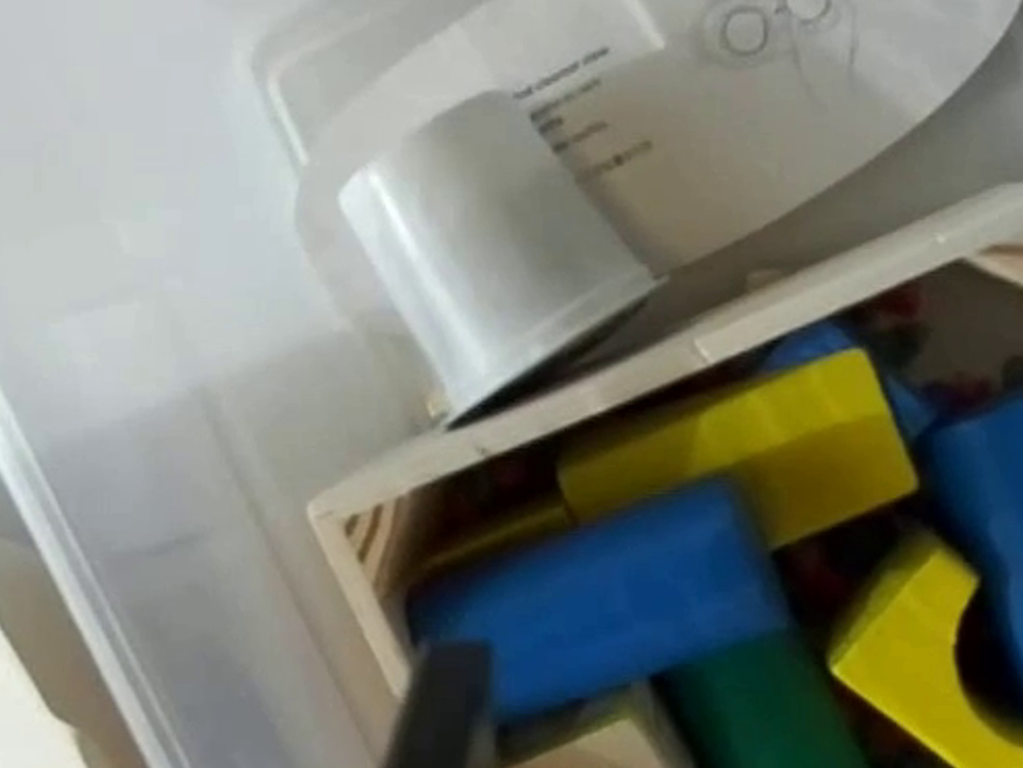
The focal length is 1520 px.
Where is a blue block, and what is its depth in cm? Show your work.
Pixel: (640, 592)
Opposite edges: (568, 531), (622, 686)
Span in pixels = sqrt((622 - 568)^2 + (686 - 531)^2) = 164 px
Real span ≈ 2.8 cm
Depth = focal length * real span / span in pixels = 1520 * 2.8 / 164 = 26.0 cm
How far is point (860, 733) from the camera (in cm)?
30.6
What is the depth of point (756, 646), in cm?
27.9
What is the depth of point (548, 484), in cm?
29.2
